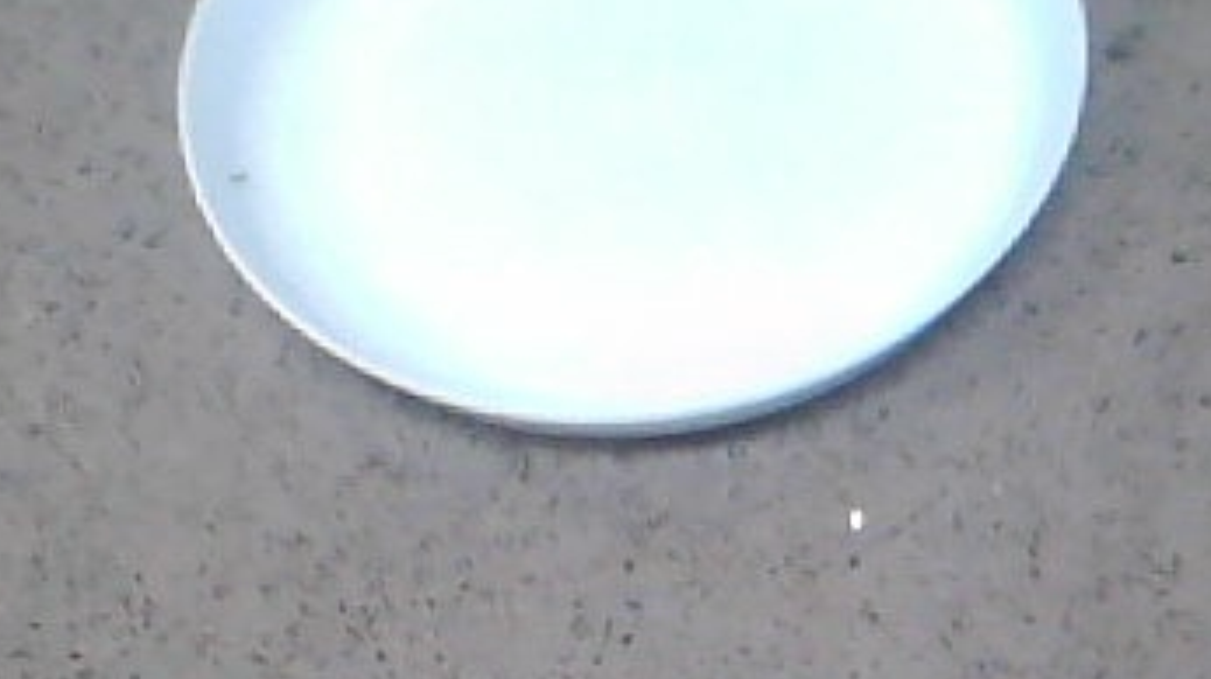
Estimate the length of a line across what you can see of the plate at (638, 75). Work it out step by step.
True span ≈ 18.4 cm
Edge pixels: (180, 87), (1083, 87)
Apparent span = 1083 − 180 = 903 px
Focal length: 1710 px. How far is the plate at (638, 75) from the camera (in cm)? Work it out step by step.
Depth = focal length × true span / apparent span = 1710 × 18.4 / 903 = 34.8 cm
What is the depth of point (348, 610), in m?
0.31
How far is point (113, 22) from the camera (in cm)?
39.2
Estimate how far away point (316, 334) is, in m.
0.32
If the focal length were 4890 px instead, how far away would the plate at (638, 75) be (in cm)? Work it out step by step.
Depth = focal length × true span / apparent span = 4890 × 18.4 / 903 = 99.6 cm
